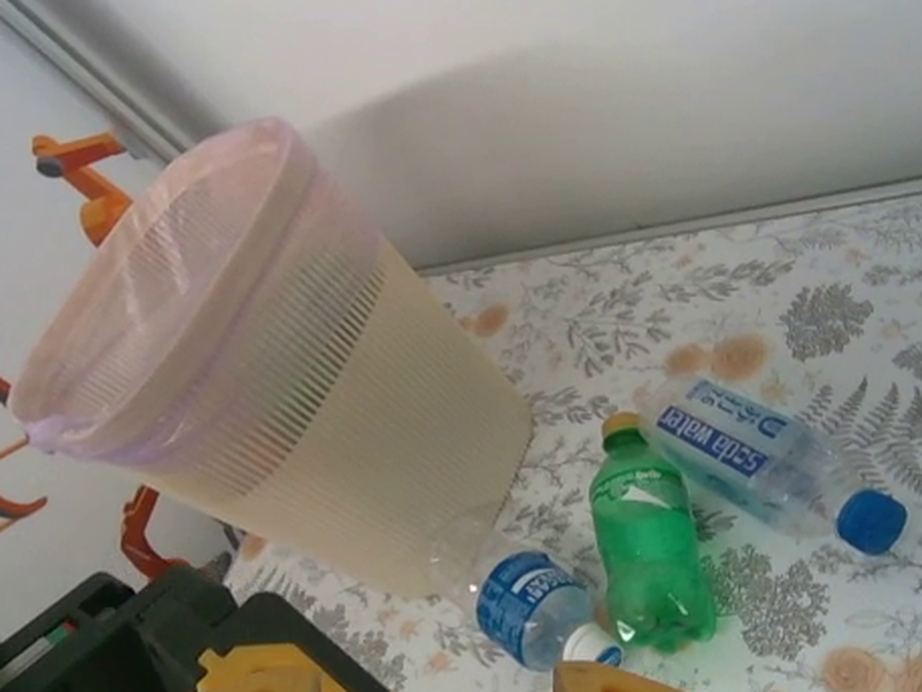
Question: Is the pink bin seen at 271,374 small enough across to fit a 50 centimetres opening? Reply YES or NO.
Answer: YES

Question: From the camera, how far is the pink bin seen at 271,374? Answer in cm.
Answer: 46.3 centimetres.

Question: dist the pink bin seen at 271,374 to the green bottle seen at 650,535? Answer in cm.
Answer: Close to 24.1 centimetres.

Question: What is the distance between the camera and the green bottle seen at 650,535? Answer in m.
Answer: The camera is 0.467 metres from the green bottle seen at 650,535.

